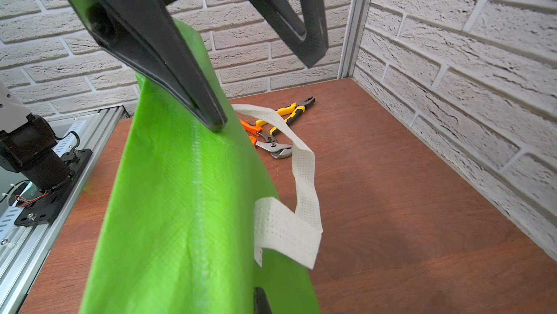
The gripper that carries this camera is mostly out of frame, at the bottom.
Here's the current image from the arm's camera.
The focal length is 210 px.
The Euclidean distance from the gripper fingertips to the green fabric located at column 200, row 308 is 0.031 m.
